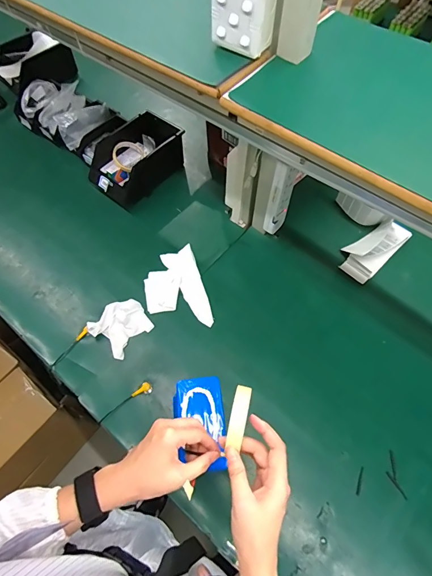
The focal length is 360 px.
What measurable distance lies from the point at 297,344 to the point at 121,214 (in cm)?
59.2

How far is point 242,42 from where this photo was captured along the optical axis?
0.532 metres

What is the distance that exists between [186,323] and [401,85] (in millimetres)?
584

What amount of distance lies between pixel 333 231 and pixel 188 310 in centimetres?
45.2

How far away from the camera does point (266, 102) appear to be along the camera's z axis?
0.526 metres

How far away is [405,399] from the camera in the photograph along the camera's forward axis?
74.3cm

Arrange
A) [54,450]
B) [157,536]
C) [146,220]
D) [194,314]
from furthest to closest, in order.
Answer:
[54,450]
[146,220]
[194,314]
[157,536]

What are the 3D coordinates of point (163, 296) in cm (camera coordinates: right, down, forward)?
(-12.6, 1.9, 84.9)

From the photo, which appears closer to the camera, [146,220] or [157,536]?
[157,536]

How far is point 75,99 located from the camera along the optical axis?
1.142 m

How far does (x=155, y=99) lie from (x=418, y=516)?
132.1 centimetres

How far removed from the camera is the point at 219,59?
1.870 ft

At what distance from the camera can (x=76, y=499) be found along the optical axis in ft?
1.358

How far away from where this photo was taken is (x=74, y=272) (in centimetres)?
91.3

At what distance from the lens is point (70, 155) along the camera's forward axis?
3.594 ft

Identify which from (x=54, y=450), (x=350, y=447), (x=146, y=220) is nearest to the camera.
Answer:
(x=350, y=447)

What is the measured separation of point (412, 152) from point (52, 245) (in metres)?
0.849

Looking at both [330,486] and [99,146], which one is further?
[99,146]

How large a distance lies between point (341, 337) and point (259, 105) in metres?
0.513

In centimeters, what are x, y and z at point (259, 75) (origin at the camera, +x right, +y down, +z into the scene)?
(6.5, -32.0, 53.3)

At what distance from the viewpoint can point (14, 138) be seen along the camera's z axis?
1.200m

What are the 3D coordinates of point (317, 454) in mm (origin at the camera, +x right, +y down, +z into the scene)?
(199, 325, 712)

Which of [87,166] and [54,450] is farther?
[54,450]
